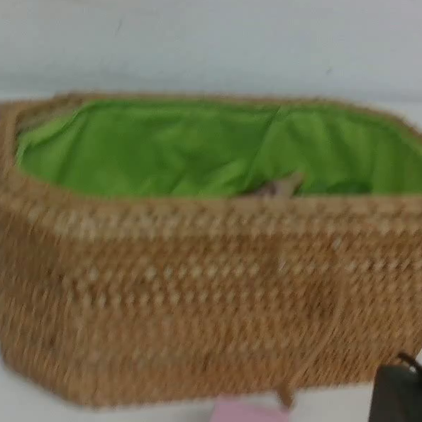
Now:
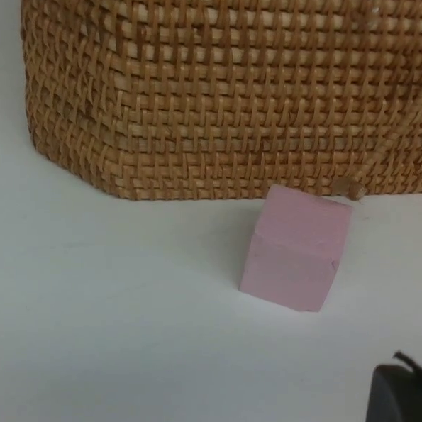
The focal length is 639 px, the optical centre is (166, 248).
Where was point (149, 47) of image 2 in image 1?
[100, 299]
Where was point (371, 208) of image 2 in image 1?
[310, 401]
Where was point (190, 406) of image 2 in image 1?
out of view
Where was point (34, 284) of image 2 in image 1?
out of view
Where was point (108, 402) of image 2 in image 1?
out of view
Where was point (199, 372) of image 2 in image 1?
out of view
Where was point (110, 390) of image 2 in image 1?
out of view
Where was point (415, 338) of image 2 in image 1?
out of view
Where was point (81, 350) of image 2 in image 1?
out of view
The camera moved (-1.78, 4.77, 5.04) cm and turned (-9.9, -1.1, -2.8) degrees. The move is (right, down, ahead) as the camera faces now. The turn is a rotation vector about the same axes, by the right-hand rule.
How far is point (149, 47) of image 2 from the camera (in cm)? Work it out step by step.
Same point in image 1: (100, 299)
Lens distortion: small
Without the rotation = (100, 299) rotated by (9.9, 1.1, 2.8) degrees = (113, 185)
Parallax in y = 185 - 47 = 138 px
Pixels from centre = 185 - 248 = -63 px
Depth = (focal length * move down - pixels from centre * move ahead) / parallax = (639 * 4.77 - (-63) * 5.04) / 138 = (3048.03 - (-317.52)) / 138 = 3365.55 / 138 = 24.4 cm
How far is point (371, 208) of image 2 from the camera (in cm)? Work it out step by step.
Same point in image 1: (310, 401)
Lens distortion: small
Without the rotation = (310, 401) rotated by (9.9, 1.1, 2.8) degrees = (314, 295)
Parallax in y = 295 - 208 = 87 px
Pixels from centre = 295 - 248 = 47 px
Depth = (focal length * move down - pixels from centre * move ahead) / parallax = (639 * 4.77 - 47 * 5.04) / 87 = (3048.03 - 236.88) / 87 = 2811.15 / 87 = 32.3 cm
